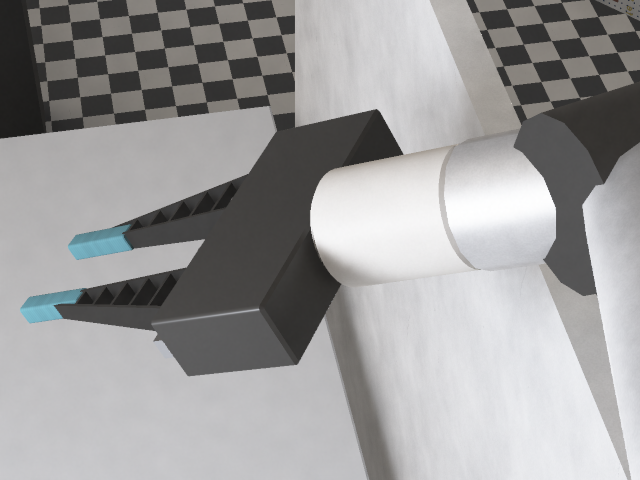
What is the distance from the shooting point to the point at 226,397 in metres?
1.110

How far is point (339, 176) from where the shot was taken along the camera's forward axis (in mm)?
572

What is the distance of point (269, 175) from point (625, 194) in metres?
0.212

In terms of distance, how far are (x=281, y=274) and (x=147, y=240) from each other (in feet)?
0.455

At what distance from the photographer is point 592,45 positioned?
238.9 centimetres

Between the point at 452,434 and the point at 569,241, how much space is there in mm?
391

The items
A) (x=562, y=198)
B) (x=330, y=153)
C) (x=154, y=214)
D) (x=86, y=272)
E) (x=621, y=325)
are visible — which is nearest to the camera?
(x=621, y=325)

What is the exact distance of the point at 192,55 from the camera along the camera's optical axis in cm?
236.0

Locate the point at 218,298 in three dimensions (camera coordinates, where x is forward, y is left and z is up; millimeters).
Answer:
(561, 40, -23)

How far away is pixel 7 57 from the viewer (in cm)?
201.4

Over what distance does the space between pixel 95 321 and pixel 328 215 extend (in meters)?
0.137

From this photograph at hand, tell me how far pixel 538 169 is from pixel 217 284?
140mm

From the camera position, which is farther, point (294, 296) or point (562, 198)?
point (294, 296)

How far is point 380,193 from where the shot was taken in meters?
0.551

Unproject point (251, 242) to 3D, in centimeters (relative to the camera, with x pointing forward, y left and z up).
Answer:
(58.4, 2.8, -0.1)

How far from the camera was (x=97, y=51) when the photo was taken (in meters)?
2.364

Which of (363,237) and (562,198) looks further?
(363,237)

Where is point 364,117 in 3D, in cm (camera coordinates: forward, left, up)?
(62.5, -1.9, 5.4)

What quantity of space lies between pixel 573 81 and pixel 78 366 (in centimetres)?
138.5

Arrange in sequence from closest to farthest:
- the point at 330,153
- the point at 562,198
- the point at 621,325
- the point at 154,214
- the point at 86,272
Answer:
the point at 621,325, the point at 562,198, the point at 330,153, the point at 154,214, the point at 86,272

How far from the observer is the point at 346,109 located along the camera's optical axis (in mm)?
1093

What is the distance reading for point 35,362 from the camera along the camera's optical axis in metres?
1.132
